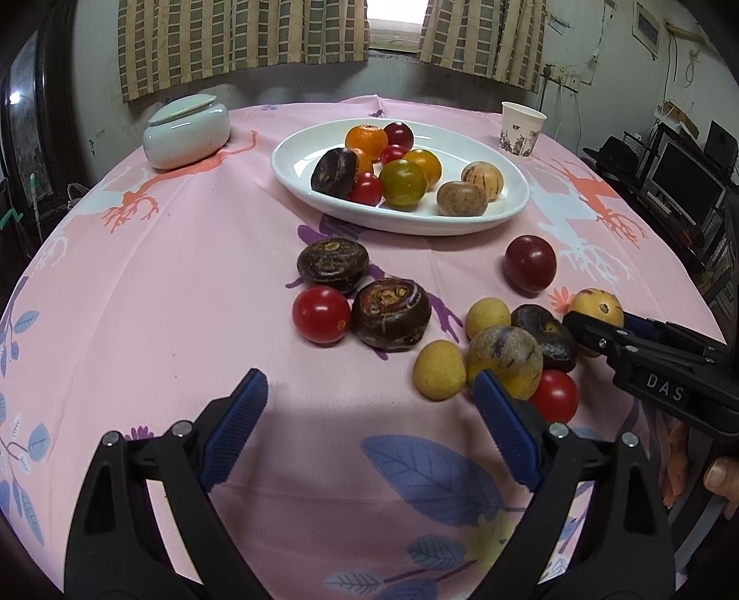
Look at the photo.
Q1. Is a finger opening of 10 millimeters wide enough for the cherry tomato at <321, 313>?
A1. Nope.

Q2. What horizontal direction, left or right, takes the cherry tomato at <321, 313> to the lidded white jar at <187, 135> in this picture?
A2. left

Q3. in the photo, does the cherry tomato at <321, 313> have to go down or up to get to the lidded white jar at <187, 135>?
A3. up

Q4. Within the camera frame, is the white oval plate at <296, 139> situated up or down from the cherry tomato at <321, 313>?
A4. up

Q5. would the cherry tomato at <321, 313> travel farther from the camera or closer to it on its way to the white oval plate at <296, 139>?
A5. farther

